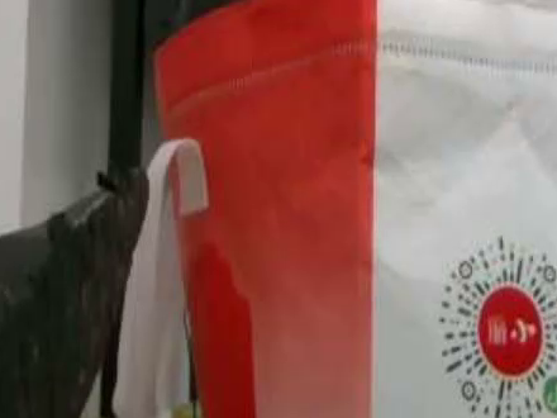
- Where along the depth axis is pixel (363, 329), counting from the camera? Tell me briefly.
- Pixel (363, 329) sits 0.199 metres from the camera.
- In this image, which is closer: pixel (33, 328) or pixel (14, 198)? Use a full sentence.
- Of pixel (33, 328) and pixel (14, 198), the shallower in depth is pixel (33, 328).
- Can you tell if pixel (81, 164) is more than 2.5 metres away from the camera?
- No.
- Does pixel (460, 407) fall at a range of less than 0.08 metres from the camera?
- No.
- Work out how far pixel (170, 10) is from the camera's viewpoint. Tell me briefly.
- By my estimate, pixel (170, 10) is 0.845 metres from the camera.
- I need the actual distance from pixel (170, 10) to pixel (460, 407), not the on-screen one. Tell me briefly.
- Pixel (170, 10) and pixel (460, 407) are 0.727 metres apart.
- Quick sanity check: pixel (415, 348) more than 0.09 metres out from the camera?
- Yes.
- Could you work out the distance between pixel (33, 328) and pixel (81, 164)? Tell me briefly.
- As the crow flies, pixel (33, 328) to pixel (81, 164) is 1.036 metres.
